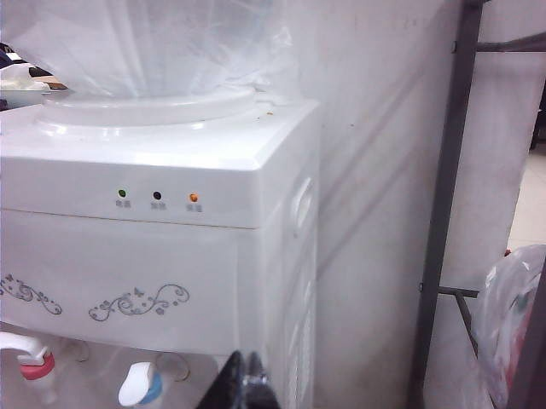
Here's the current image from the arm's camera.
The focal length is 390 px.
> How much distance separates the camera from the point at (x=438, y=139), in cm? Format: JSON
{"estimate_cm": 47.5}
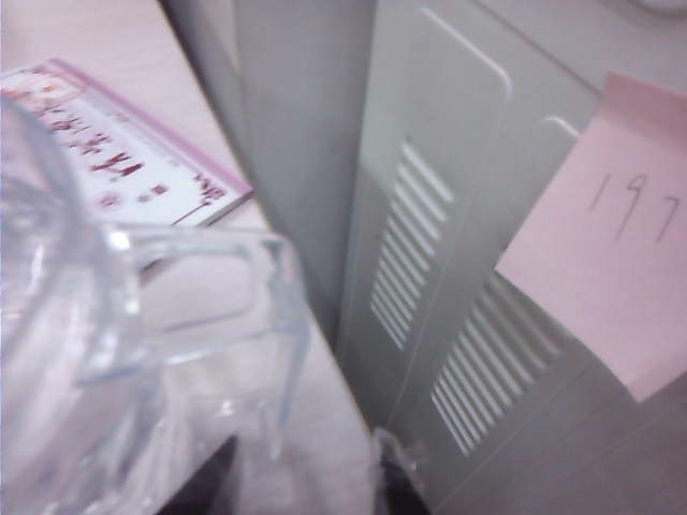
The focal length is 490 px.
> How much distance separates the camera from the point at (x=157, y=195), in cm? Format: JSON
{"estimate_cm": 18.6}
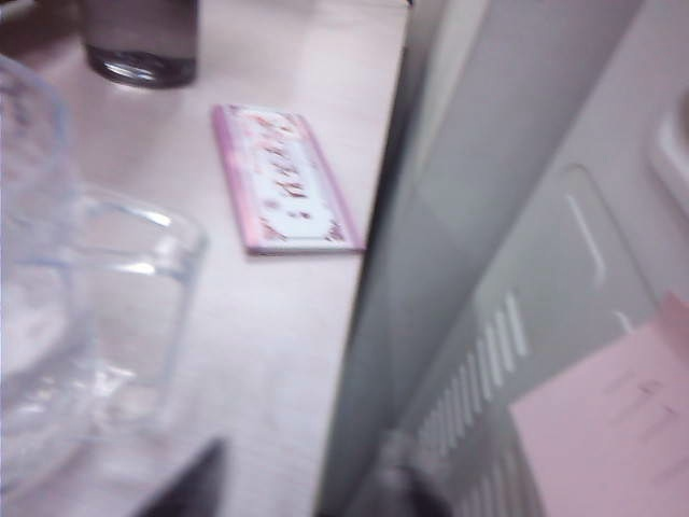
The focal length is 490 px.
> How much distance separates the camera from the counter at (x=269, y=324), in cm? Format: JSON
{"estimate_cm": 20.4}
